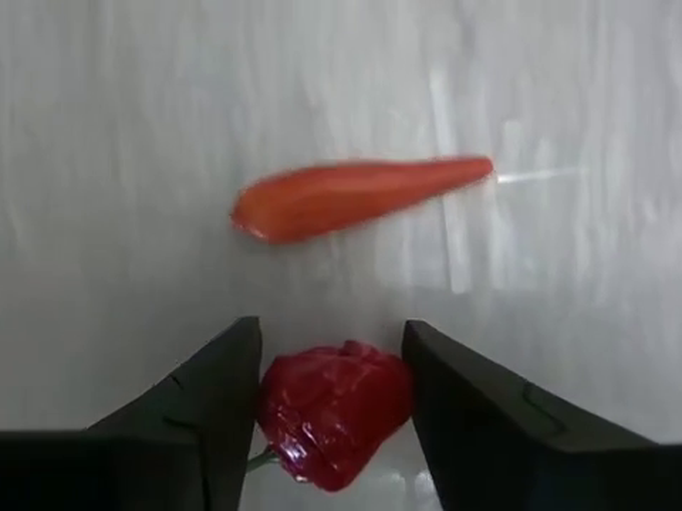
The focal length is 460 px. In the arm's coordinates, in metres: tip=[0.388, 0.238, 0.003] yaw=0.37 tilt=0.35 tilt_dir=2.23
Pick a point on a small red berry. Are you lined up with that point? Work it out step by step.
Small red berry: pixel (334, 413)
Where the gripper would land: (337, 335)
Error right in the image ≈ 0.000 m
Error up in the image ≈ -0.012 m
Image right, in the arm's axes = (cos(yaw), sin(yaw)) = (cos(0.37), sin(0.37)) = (0.932, 0.362)
Image up, in the arm's axes = (-sin(yaw), cos(yaw)) = (-0.362, 0.932)
Move = error right × image right + error up × image up = 0.000 × (0.932, 0.362) + (-0.012) × (-0.362, 0.932) = (0.004, -0.011) m
New position = tip + move = (0.388, 0.238) + (0.004, -0.011) = (0.392, 0.227) m
Distance to move = √(0.004² + (-0.011)²) = 0.012 m
Lined up (within 0.02 m)? 0.012 < 0.02, so yes
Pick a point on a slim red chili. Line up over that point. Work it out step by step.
Slim red chili: pixel (355, 196)
Where the gripper would land: (337, 335)
Error right in the image ≈ 0.004 m
Error up in the image ≈ 0.032 m
Image right, in the arm's axes = (cos(yaw), sin(yaw)) = (cos(0.37), sin(0.37)) = (0.932, 0.362)
Image up, in the arm's axes = (-sin(yaw), cos(yaw)) = (-0.362, 0.932)
Move = error right × image right + error up × image up = 0.004 × (0.932, 0.362) + 0.032 × (-0.362, 0.932) = (-0.008, 0.031) m
New position = tip + move = (0.388, 0.238) + (-0.008, 0.031) = (0.380, 0.269) m
Distance to move = √((-0.008)² + 0.031²) = 0.032 m
Lined up before moving (within 0.02 m)? 0.032 ≥ 0.02, so no
